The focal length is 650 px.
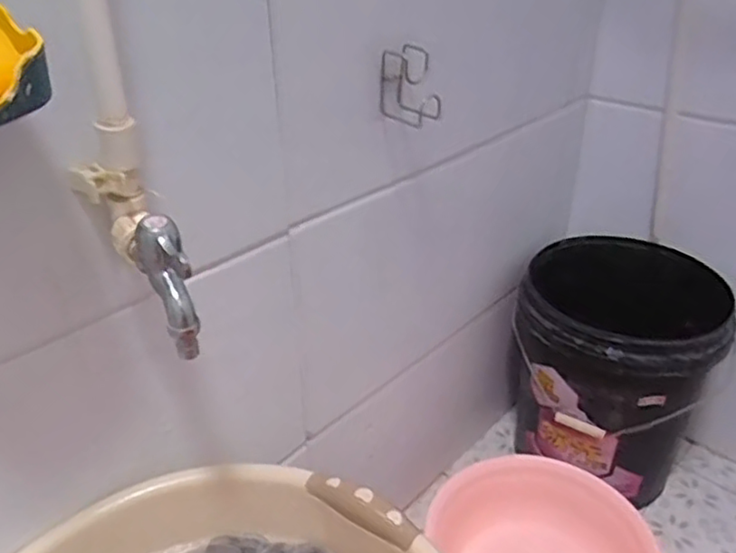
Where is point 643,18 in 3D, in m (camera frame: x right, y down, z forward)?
(0.463, -0.433, 1.100)

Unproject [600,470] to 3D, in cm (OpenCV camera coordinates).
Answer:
(37.3, 31.0, 104.8)

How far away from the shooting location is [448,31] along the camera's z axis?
120.9 cm

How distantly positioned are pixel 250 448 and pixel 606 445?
0.568 metres

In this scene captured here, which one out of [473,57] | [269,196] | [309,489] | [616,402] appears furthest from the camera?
[473,57]

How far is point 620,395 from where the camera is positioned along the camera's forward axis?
3.139 feet

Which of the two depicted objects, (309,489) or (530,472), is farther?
(530,472)

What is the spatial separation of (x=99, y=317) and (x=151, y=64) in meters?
0.272

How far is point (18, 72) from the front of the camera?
1.155ft

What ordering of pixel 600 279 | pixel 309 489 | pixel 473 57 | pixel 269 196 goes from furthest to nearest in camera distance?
pixel 473 57
pixel 600 279
pixel 269 196
pixel 309 489

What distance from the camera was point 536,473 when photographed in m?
1.055

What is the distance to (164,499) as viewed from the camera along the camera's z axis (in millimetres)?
617

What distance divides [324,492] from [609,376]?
50.9cm

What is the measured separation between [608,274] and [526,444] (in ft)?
1.077

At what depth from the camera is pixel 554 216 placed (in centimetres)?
124.7

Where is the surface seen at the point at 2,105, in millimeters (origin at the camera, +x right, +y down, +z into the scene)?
(-195, -91, 348)

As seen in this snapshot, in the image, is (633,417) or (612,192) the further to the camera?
(612,192)

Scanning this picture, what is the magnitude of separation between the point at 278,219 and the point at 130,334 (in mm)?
236

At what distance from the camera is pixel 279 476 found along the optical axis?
0.619 m

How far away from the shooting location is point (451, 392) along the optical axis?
1205 mm

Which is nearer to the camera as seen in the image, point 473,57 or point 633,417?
point 633,417

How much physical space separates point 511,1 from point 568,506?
2.735 ft

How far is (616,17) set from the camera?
3.649 feet
